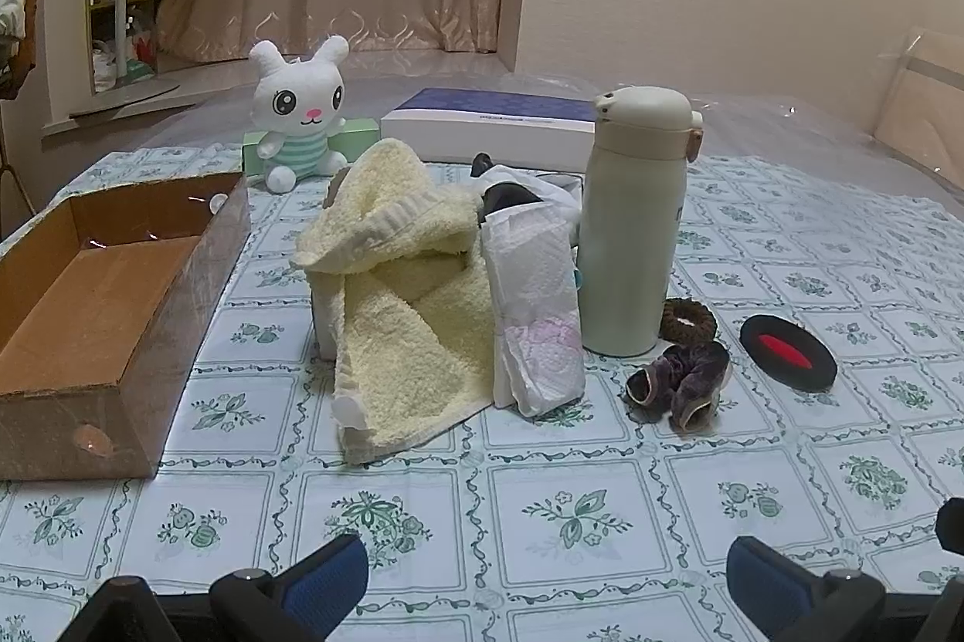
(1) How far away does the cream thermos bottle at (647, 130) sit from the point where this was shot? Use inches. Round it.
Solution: 12 in
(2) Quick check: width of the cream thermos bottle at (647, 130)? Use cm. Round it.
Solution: 6 cm
